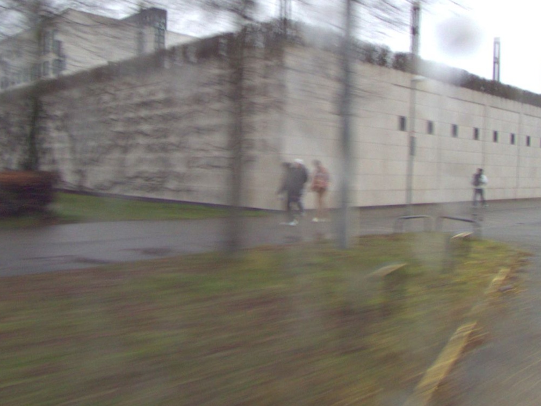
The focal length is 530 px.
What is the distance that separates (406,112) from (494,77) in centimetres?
1035

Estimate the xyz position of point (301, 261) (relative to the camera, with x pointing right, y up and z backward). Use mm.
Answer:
(427, -812, -7915)

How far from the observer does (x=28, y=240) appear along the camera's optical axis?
9214 millimetres

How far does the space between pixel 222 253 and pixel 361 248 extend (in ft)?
9.75

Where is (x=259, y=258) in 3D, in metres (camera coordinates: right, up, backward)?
(-0.17, -0.73, -7.40)

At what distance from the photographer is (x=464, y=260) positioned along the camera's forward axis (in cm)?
849

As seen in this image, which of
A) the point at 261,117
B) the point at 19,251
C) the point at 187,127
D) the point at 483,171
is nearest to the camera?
the point at 19,251

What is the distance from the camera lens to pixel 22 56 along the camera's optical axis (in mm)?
13058

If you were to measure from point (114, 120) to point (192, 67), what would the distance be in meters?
20.4

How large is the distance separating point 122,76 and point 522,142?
22.9m

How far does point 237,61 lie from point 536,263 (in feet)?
21.2

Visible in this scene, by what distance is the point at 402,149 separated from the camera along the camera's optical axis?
22973mm

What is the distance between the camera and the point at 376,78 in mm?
21279

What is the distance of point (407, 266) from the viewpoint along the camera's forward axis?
7.72m

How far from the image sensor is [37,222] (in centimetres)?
1161

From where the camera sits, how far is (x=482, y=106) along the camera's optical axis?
28.2 metres

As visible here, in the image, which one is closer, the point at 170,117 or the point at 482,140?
the point at 170,117

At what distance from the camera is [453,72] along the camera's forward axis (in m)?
26.8

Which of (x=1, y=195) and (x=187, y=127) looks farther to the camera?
(x=187, y=127)

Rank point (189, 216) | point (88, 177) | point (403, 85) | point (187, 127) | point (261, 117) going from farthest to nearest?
point (88, 177) → point (403, 85) → point (187, 127) → point (261, 117) → point (189, 216)

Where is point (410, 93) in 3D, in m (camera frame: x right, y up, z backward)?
(5.82, 4.47, -23.19)

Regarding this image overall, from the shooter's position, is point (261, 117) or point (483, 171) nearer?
point (261, 117)

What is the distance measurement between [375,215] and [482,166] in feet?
43.9
